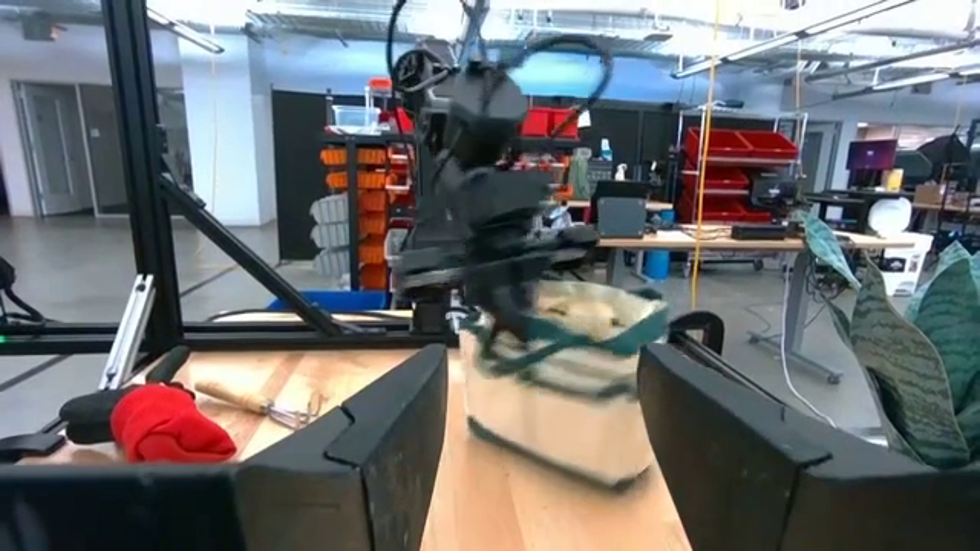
<question>For the fingertips to meet the red glove, what sideways, vertical and forward/back shift is required? Answer in a sentence.</question>
<answer>Go 277 millimetres to the left, 194 millimetres down and 232 millimetres forward.</answer>
